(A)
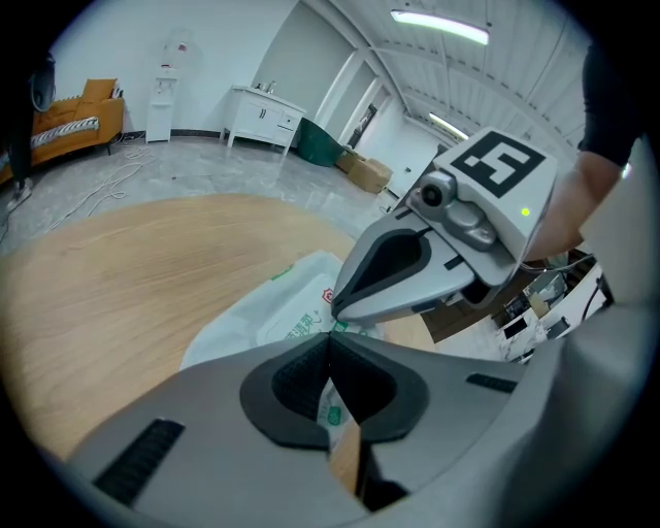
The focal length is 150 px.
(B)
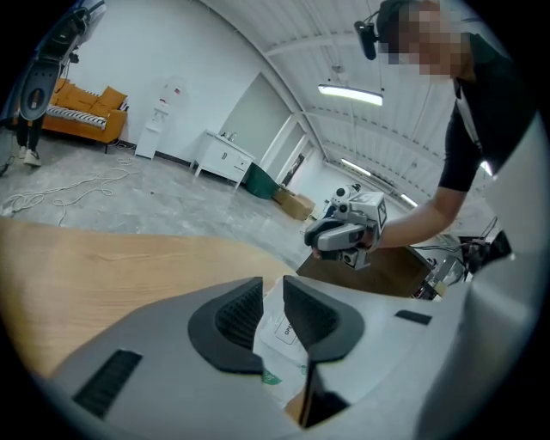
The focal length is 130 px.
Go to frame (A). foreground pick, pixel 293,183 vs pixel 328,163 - Pixel 293,183.
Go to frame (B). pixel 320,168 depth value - 490 centimeters.
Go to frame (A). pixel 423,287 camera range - 10 centimeters.
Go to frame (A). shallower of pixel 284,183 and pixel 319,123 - Pixel 284,183.
